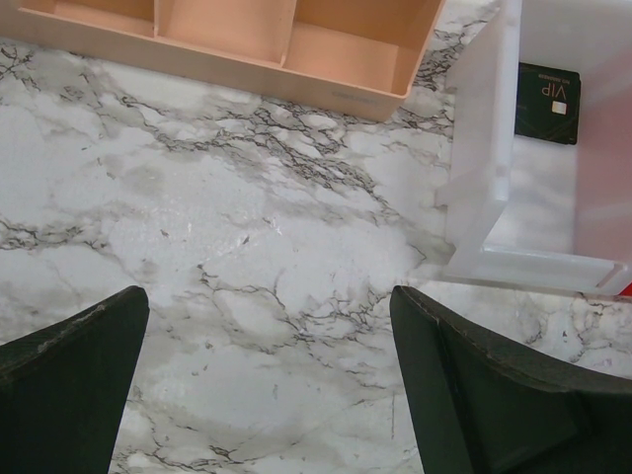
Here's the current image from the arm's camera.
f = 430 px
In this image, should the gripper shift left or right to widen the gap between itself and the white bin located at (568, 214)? left
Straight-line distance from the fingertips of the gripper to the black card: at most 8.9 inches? no
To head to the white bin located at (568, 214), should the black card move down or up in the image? down
